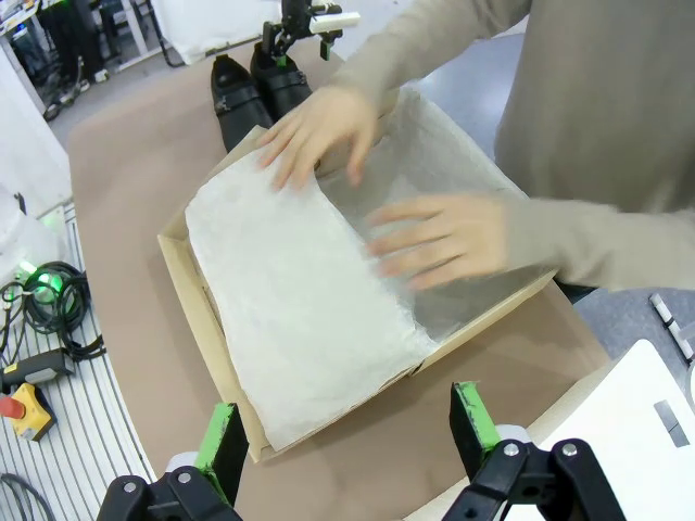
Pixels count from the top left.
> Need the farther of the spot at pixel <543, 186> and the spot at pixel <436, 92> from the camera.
the spot at pixel <436, 92>
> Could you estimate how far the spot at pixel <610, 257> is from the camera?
305 millimeters
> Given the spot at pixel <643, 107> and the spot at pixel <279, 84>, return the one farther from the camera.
the spot at pixel <279, 84>
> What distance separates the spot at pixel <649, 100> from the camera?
289 millimeters
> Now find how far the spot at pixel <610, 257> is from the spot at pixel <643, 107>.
172 millimeters
